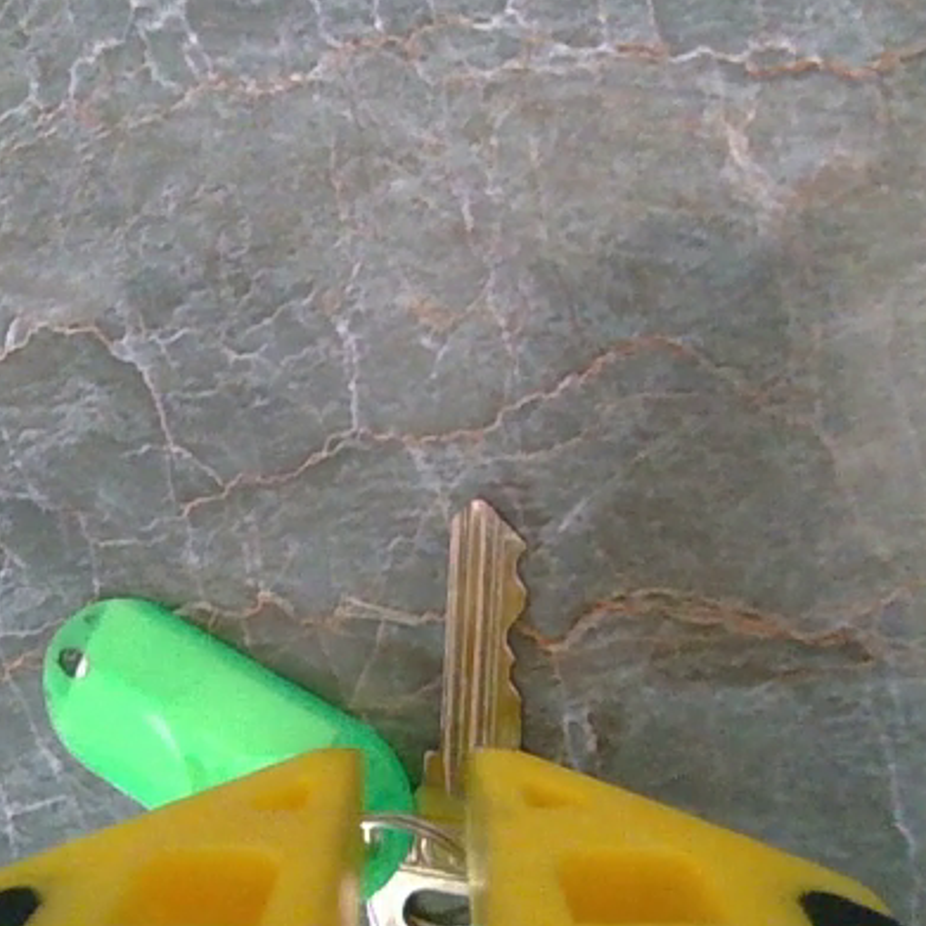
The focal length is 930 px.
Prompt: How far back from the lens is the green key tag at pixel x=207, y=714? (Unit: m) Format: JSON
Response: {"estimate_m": 0.104}

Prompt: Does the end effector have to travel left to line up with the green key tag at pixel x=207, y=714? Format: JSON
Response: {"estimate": true}

